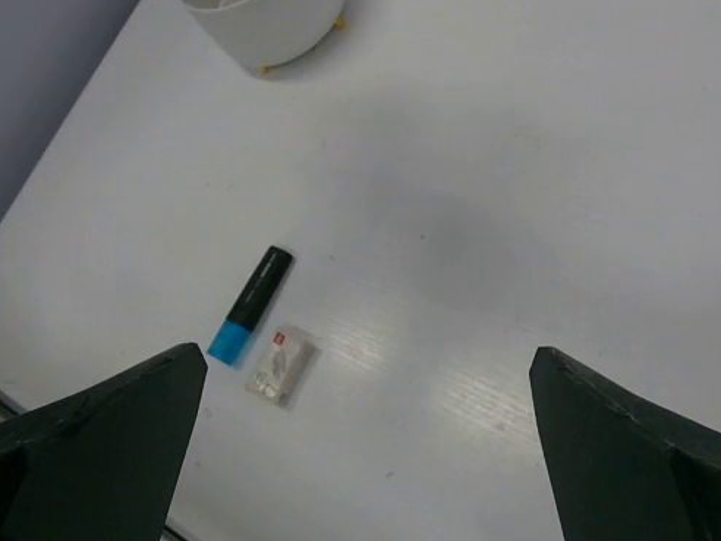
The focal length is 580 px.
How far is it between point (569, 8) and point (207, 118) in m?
0.36

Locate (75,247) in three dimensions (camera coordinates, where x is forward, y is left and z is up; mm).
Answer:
(609, 295, 24)

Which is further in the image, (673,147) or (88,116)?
(88,116)

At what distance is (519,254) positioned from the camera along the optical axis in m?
0.41

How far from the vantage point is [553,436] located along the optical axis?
0.13m

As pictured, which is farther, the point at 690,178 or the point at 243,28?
the point at 243,28

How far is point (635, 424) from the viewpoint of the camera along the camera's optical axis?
0.292 feet

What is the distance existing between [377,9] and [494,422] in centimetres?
40.8

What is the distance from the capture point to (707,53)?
0.41 m

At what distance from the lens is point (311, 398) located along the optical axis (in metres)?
0.44

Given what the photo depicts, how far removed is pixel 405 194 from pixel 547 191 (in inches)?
4.45

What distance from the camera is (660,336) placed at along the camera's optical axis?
353 millimetres

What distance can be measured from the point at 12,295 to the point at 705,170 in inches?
25.83

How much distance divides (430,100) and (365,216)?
11.7 cm

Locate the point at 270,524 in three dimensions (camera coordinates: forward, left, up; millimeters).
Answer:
(412, 65, -183)

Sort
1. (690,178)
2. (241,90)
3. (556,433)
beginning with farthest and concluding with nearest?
(241,90) → (690,178) → (556,433)

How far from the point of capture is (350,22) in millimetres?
571

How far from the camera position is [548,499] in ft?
1.13

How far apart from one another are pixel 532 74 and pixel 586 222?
0.14 m

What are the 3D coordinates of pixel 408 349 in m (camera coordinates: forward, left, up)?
(0.419, -0.035, -0.058)

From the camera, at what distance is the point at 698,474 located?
0.07 m

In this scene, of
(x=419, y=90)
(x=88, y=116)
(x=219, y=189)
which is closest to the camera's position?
(x=419, y=90)
